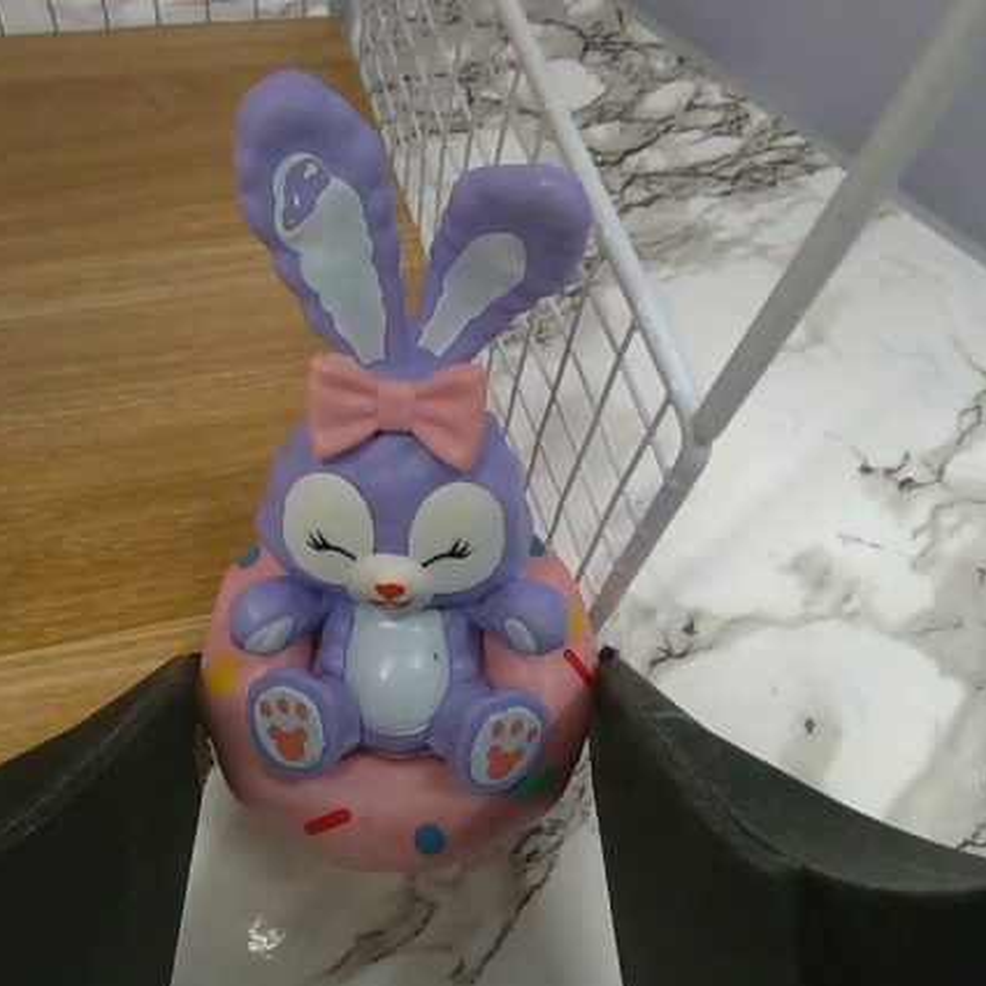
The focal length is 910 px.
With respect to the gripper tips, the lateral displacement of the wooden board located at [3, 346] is 3.3 inches left.
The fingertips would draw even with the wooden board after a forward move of 2.9 inches.
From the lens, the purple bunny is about 4.6 inches away.
